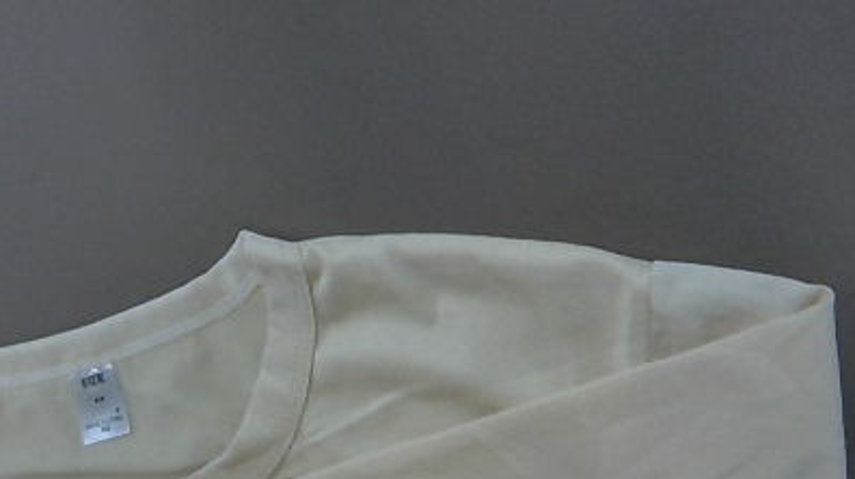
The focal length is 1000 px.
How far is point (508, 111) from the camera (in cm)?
31.1
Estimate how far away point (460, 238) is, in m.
0.313
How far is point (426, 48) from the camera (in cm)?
32.0
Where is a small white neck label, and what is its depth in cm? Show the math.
Position in the image: (102, 411)
Endpoints: (93, 367), (107, 439)
Span in pixels = √((107 - 93)² + (439 - 367)²) = 73 px
Physical span ≈ 2.6 cm
Distance = focal length · physical span / span in pixels = 1000 · 2.6 / 73 = 35.6 cm
